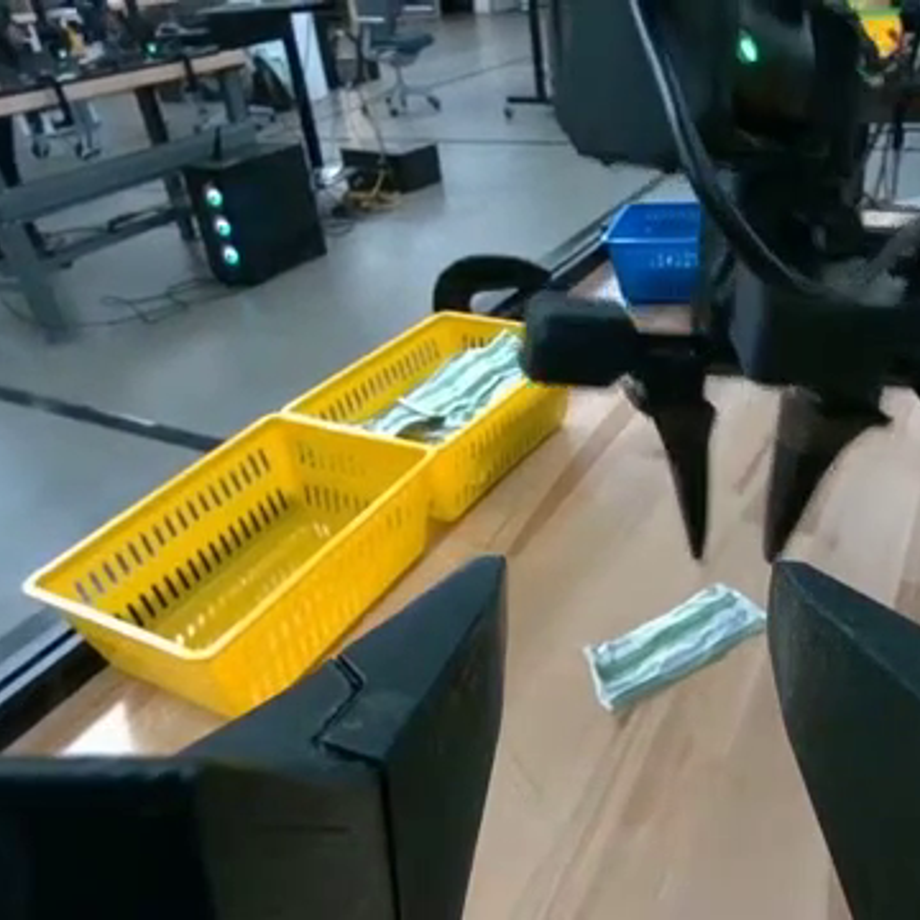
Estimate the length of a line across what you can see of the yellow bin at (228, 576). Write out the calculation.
Actual size ≈ 16.4 cm
Edge pixels: (112, 663), (424, 448)
Size in the image = √((424 − 112)² + (663 − 448)²) = 379 px
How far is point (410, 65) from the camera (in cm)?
591.3
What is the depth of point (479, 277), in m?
0.685
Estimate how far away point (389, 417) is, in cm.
48.9
